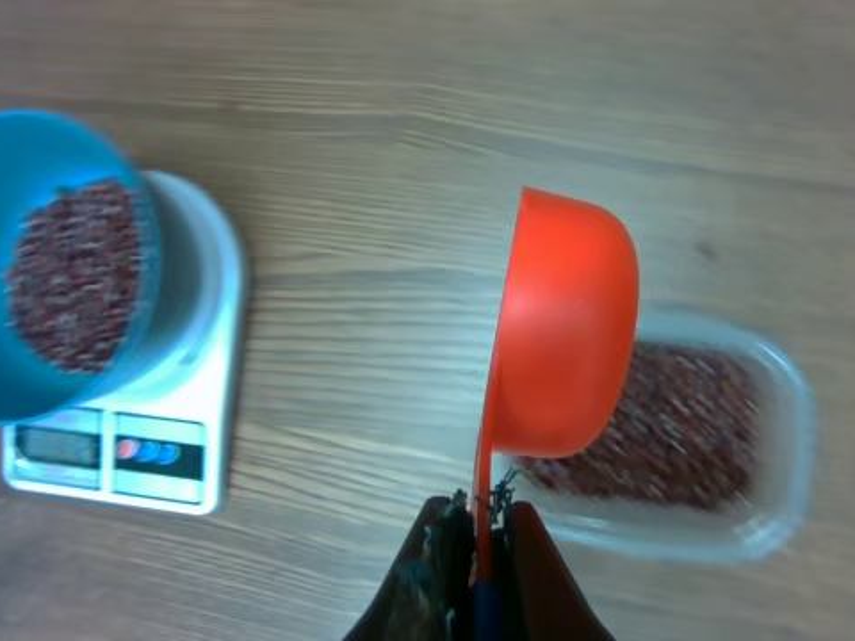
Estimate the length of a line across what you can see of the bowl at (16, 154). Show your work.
Actual size ≈ 16.4 cm
Opposite edges: (46, 113), (46, 413)
Size in pixels = 413 - 113 = 300 px
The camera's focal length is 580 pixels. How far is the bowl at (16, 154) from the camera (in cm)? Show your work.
Depth = focal length * actual size / size in pixels = 580 * 16.4 / 300 = 31.7 cm
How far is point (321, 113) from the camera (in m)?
0.40
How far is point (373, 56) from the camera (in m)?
0.39
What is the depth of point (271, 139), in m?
0.40
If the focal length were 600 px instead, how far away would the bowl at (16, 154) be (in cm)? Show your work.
Depth = focal length * actual size / size in pixels = 600 * 16.4 / 300 = 32.8 cm
